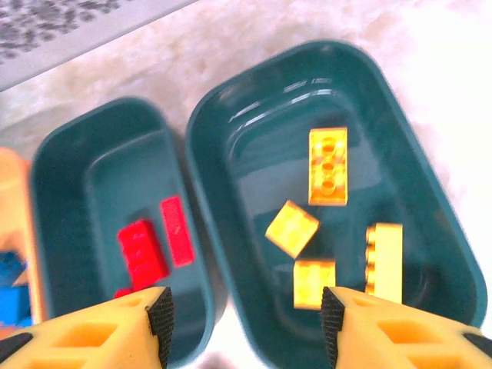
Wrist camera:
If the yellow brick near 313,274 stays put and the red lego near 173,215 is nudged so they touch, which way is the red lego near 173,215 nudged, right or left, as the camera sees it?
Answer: Right
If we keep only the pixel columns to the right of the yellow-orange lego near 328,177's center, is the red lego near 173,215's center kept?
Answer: No
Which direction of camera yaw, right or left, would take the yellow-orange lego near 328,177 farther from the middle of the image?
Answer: Left
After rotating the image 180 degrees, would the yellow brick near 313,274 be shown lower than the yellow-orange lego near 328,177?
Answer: No
